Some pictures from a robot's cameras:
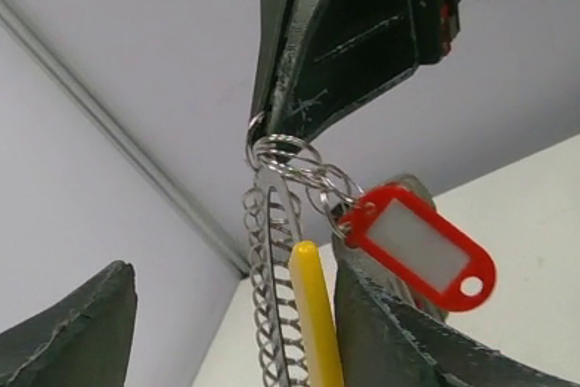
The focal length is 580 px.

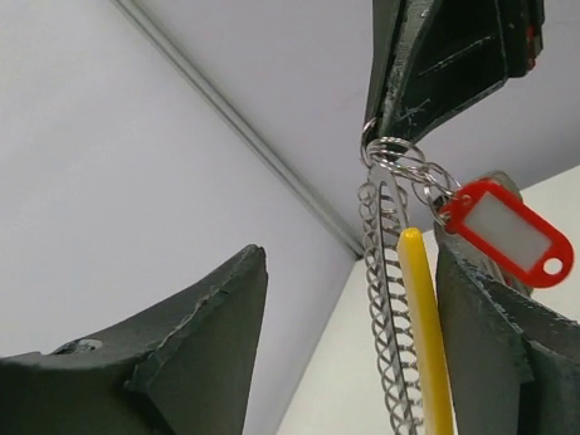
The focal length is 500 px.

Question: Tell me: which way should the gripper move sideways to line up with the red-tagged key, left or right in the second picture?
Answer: Right.

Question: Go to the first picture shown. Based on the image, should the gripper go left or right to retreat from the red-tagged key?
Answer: Left.

